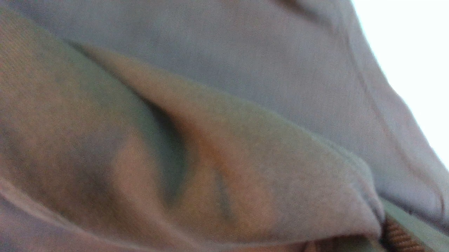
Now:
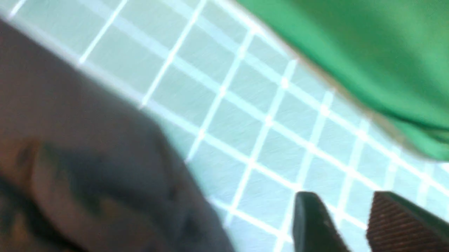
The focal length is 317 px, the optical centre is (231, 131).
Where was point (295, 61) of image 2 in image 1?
out of view
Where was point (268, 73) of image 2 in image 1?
out of view
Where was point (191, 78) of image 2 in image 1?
out of view
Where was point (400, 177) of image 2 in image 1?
out of view
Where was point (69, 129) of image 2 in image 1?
out of view
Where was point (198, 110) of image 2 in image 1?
out of view
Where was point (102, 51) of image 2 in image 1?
out of view
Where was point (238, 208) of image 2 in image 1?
out of view
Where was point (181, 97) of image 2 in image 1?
out of view
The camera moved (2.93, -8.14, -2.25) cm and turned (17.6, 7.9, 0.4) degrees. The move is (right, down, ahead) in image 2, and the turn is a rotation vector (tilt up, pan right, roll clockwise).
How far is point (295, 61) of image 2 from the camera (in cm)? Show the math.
Match in image 1: out of view, so can't triangulate
Estimated depth: about 26.7 cm
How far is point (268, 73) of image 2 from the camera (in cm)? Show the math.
Match in image 1: out of view, so can't triangulate
Estimated depth: about 25.5 cm
